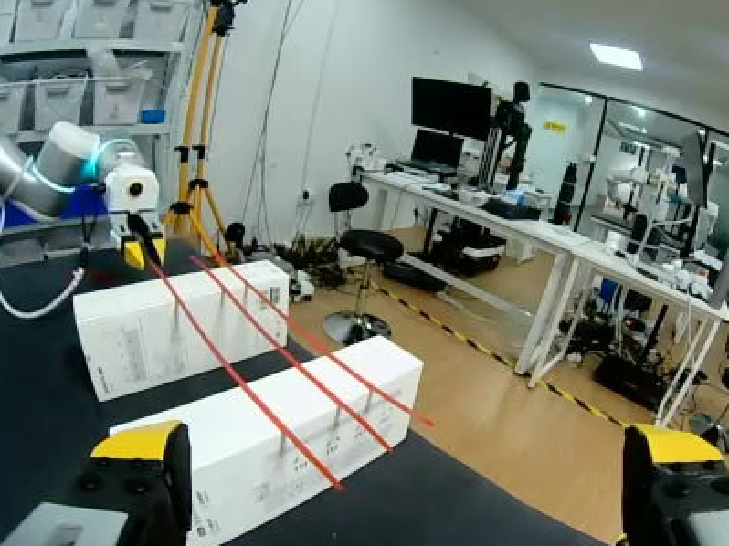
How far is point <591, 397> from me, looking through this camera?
1.70 m.
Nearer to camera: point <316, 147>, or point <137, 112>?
Point <137, 112>.
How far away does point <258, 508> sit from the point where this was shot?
0.26 m.
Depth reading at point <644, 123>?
4.16 m.
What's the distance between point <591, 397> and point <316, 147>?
2.61 m.
